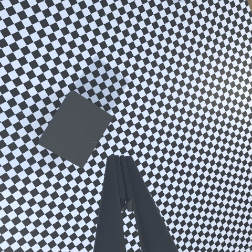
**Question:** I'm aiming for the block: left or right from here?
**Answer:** left

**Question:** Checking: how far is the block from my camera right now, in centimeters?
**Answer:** about 22.9 cm

